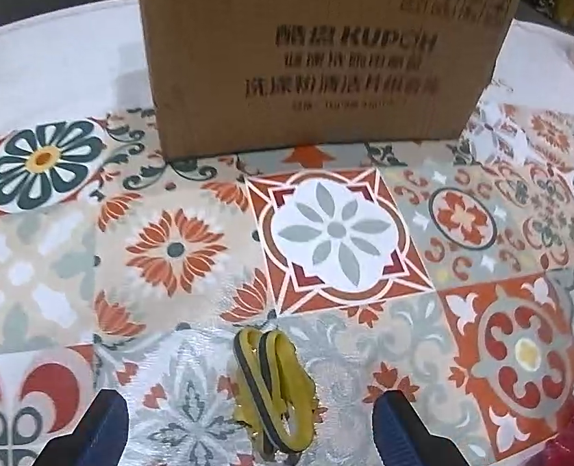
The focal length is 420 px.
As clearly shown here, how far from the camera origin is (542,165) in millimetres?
323

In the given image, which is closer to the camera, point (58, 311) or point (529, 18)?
point (58, 311)

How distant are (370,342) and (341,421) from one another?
4.4 cm

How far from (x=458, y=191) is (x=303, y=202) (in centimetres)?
11.5

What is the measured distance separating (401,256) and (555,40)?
67.7 cm

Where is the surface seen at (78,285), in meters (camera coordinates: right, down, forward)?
(-0.111, 0.026, 0.203)

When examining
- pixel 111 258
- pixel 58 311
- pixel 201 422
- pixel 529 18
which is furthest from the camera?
pixel 529 18

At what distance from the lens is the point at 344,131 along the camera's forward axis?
28.3 centimetres

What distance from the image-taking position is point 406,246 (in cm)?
24.3

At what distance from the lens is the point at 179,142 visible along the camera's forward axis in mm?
252

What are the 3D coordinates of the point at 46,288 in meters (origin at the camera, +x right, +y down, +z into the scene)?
(-0.130, 0.027, 0.199)

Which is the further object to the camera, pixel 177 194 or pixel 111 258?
pixel 177 194

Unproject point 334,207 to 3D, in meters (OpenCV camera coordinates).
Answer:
(0.029, -0.016, 0.256)

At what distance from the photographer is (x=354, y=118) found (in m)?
0.28

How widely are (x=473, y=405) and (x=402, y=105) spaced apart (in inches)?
7.65

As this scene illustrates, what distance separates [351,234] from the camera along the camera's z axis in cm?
24.3

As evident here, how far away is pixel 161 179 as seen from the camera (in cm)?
25.6

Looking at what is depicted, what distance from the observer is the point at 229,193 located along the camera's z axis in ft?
0.83

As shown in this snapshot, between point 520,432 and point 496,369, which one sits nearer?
point 520,432

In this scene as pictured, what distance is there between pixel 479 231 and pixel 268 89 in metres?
0.16

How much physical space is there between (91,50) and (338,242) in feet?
1.07

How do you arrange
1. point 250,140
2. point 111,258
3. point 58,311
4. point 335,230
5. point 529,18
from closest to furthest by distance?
point 58,311 → point 111,258 → point 335,230 → point 250,140 → point 529,18

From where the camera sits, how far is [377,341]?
20.2cm
